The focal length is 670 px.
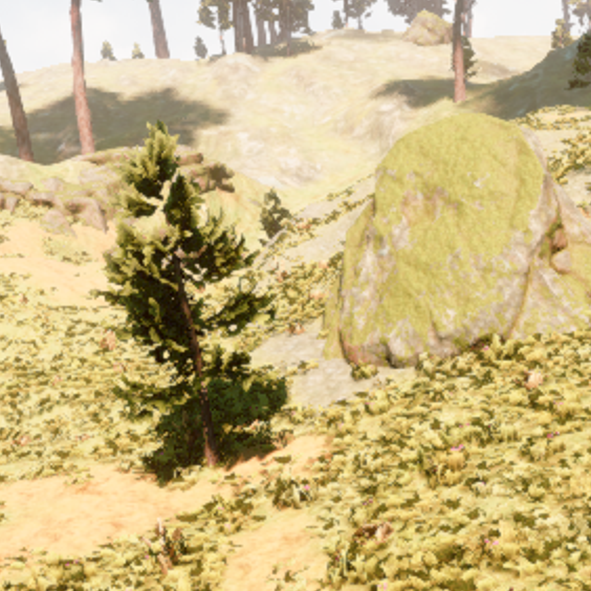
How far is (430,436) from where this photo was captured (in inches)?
426

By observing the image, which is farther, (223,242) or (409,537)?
(223,242)

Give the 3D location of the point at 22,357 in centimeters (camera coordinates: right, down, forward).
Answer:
(-806, 189, 1925)

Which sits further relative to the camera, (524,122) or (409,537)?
(524,122)

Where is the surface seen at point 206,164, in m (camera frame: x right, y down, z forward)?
(-5.37, -7.26, 41.47)

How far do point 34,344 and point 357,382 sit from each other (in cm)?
1071

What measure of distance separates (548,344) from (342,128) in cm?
4443

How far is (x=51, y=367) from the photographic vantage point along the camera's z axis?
18549 mm

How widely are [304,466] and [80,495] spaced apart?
4.54 m

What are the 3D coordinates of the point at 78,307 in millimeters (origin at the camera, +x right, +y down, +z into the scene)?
(-7122, 501, 21842)

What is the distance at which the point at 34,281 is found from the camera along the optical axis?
73.5 ft

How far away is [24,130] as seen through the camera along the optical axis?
46147mm

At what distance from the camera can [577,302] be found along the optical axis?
13186mm

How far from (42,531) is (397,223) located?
9.68 meters

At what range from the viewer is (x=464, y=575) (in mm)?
7131

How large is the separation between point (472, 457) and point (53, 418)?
35.6ft

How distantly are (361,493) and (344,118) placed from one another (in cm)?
4834

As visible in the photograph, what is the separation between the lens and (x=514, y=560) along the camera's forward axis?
7254mm

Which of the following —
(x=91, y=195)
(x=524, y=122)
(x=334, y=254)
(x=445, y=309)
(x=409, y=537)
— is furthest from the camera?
(x=91, y=195)

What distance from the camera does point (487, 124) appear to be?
617 inches

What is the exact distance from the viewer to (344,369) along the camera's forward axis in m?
14.7

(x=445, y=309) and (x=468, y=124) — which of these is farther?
(x=468, y=124)

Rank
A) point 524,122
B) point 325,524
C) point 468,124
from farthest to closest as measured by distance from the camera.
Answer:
point 524,122, point 468,124, point 325,524
